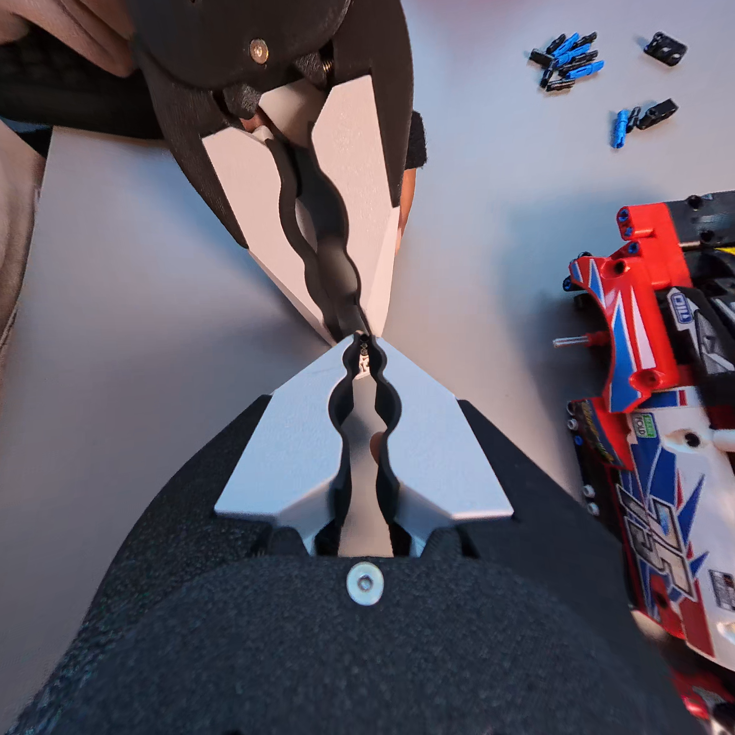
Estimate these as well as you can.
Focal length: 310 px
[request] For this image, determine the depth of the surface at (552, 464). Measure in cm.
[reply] Looks like 15.8 centimeters.
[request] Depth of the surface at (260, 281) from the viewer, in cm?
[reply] The camera is 18.1 centimeters from the surface at (260, 281).
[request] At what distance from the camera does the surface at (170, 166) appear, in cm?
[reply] The depth is 19.7 centimeters.
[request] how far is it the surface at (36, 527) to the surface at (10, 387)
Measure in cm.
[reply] Roughly 7.7 centimeters.
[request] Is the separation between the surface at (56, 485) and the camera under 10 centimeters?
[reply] No.
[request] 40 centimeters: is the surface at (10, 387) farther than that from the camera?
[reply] No.
